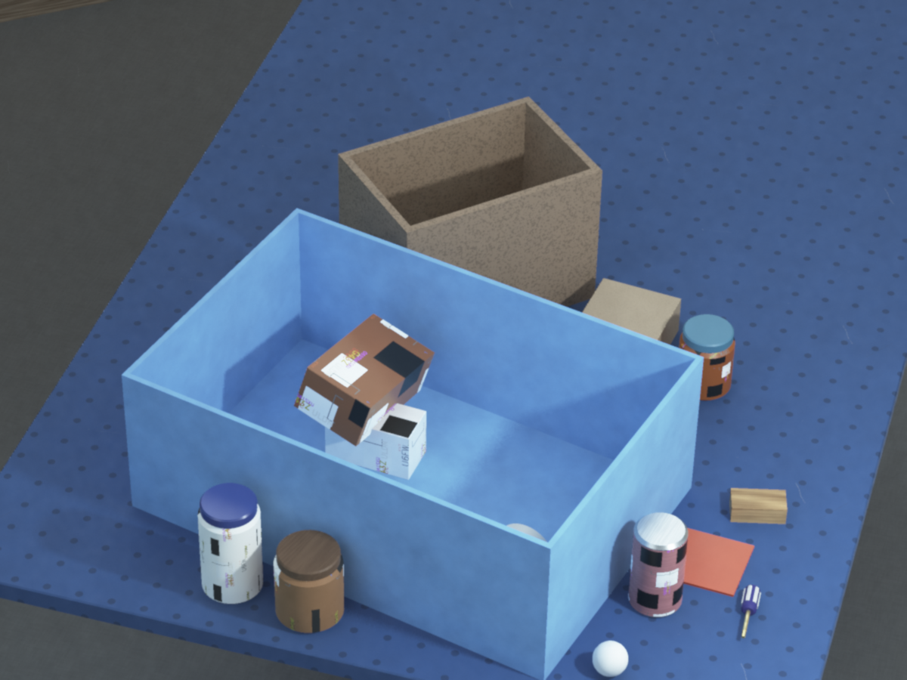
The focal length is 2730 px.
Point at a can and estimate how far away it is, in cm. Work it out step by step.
Pixel: (657, 564)
Opposite edges: (653, 617), (662, 513)
Apparent span = sqrt((662 - 653)^2 + (617 - 513)^2) = 104 px
Actual span ≈ 13.3 cm
Distance from the camera = focal length * actual span / apparent span = 2730 * 13.3 / 104 = 349.1 cm
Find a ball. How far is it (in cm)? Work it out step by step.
Pixel: (610, 659)
Opposite edges: (592, 658), (627, 658)
Apparent span = 627 - 592 = 35 px
Actual span ≈ 4.1 cm
Distance from the camera = focal length * actual span / apparent span = 2730 * 4.1 / 35 = 319.8 cm
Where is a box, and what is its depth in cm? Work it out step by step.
Pixel: (363, 378)
Opposite edges: (334, 345), (390, 409)
Apparent span = sqrt((390 - 334)^2 + (409 - 345)^2) = 85 px
Actual span ≈ 11.0 cm
Distance from the camera = focal length * actual span / apparent span = 2730 * 11.0 / 85 = 353.3 cm
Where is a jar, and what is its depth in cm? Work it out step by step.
Pixel: (230, 543)
Opposite edges: (227, 483), (232, 603)
Apparent span = sqrt((232 - 227)^2 + (603 - 483)^2) = 120 px
Actual span ≈ 15.3 cm
Distance from the camera = focal length * actual span / apparent span = 2730 * 15.3 / 120 = 348.1 cm
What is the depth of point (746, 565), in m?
3.429
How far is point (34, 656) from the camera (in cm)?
438.1
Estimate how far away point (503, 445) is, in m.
3.595
